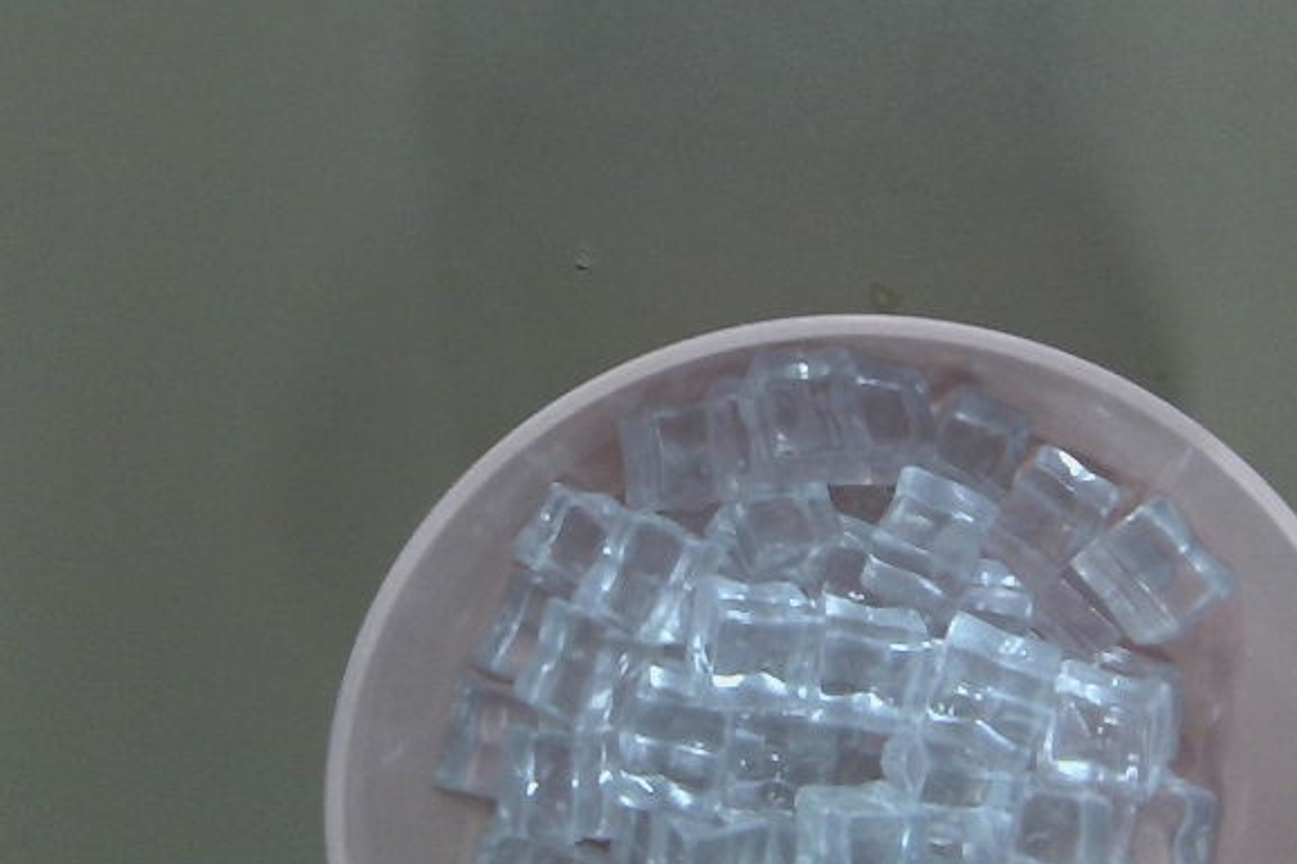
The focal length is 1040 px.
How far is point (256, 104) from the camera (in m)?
0.28
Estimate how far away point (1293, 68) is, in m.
0.27
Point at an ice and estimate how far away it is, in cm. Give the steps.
Location: (1150, 573)
Endpoints: (1115, 525), (1193, 621)
Apparent size = √((1193 - 1115)² + (621 - 525)²) = 124 px
Physical size ≈ 2.6 cm
Depth = focal length × physical size / apparent size = 1040 × 2.6 / 124 = 21.8 cm
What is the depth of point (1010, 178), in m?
0.27
